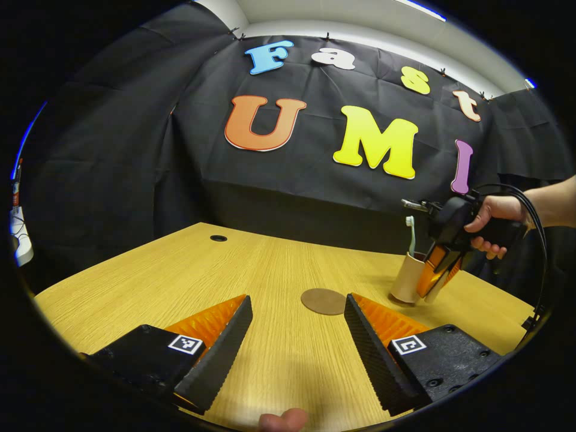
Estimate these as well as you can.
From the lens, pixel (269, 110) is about 62.5 cm away.
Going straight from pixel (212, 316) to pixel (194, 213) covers 65.2 cm.
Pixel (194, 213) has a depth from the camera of 67.2 cm.
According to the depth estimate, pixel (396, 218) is 65.6 cm from the camera.
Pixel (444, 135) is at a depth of 56.8 cm.
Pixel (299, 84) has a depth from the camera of 60.8 cm.
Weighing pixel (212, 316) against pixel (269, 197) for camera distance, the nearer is pixel (212, 316).
